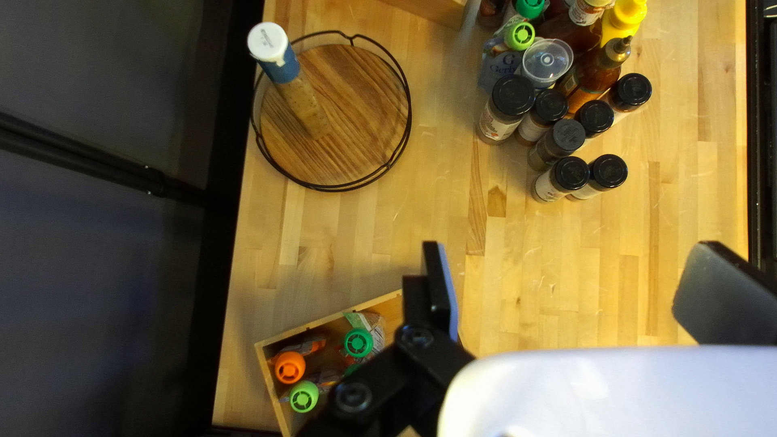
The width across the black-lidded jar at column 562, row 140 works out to 4.1 cm.
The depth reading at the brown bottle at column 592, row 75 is 54.7 cm.
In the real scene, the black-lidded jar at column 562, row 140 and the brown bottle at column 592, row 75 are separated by 9.5 cm, point to point.
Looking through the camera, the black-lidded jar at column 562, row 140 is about 54.0 cm away.
